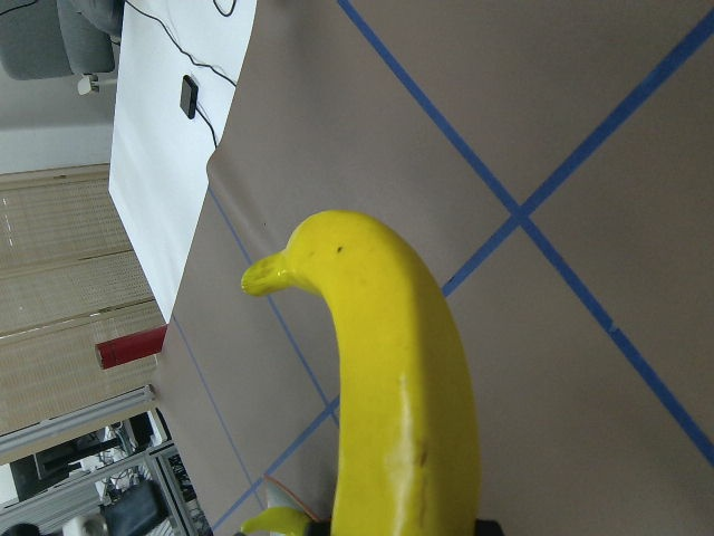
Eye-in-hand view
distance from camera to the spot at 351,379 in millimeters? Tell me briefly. Somewhere near 118 mm.
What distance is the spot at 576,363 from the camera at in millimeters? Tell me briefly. Estimated at 381 mm.
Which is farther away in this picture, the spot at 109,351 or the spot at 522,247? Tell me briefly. The spot at 109,351 is farther.
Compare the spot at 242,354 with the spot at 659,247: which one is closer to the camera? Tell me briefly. It's the spot at 659,247.
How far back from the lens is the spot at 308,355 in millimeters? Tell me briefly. I'd estimate 690 mm.
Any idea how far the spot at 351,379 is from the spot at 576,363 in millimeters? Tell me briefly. 314 mm or so.
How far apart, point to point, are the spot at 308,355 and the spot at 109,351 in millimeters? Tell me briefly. 745 mm or so.
